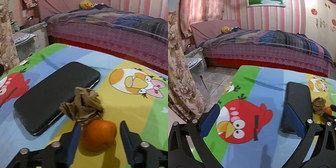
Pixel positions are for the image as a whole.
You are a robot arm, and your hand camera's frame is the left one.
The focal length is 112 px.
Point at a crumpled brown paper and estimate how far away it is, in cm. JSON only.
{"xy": [83, 105], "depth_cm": 12.7}
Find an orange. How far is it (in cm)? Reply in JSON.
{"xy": [99, 135], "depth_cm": 11.3}
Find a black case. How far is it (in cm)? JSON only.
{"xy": [56, 97], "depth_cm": 15.8}
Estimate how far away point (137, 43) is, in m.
0.775
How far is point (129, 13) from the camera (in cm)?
135.5
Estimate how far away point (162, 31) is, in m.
0.640
